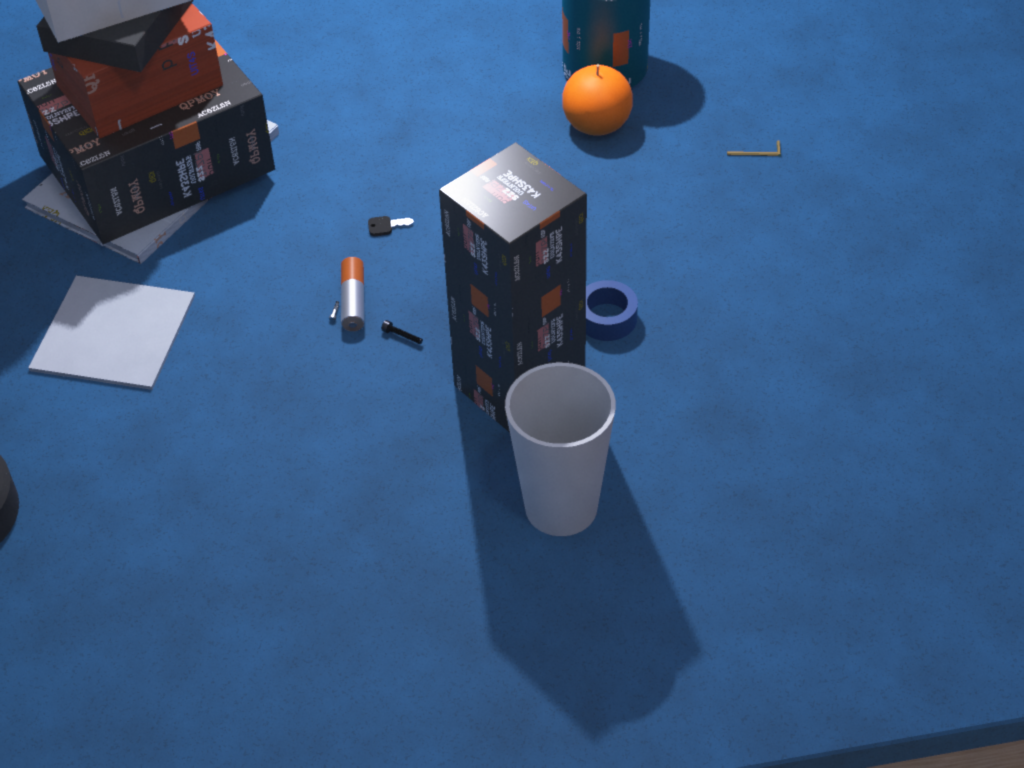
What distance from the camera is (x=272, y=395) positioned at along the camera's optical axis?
1.352 metres

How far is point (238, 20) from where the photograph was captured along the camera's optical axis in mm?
1652

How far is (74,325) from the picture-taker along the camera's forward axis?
1.399 m

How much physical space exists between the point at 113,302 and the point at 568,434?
0.403 meters

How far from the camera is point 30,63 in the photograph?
5.310ft

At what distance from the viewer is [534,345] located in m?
1.258

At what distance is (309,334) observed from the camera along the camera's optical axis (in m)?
1.392

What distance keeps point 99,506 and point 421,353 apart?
0.269 metres

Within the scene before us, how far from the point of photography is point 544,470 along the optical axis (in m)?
1.192

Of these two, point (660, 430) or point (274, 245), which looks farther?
point (274, 245)

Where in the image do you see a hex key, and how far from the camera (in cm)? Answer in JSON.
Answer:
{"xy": [759, 153], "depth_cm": 151.0}

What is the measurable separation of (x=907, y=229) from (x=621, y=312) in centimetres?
25.2

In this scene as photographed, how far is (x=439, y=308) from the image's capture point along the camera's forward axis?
1.406 meters

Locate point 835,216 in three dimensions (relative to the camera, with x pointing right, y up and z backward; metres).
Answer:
(0.266, 0.138, -1.462)

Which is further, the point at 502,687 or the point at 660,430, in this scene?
the point at 660,430

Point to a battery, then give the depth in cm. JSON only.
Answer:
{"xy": [352, 294], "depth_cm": 139.3}

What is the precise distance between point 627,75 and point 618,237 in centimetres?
18.0

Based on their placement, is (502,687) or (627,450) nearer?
(502,687)

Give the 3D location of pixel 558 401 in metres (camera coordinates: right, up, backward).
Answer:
(0.032, -0.012, -1.235)
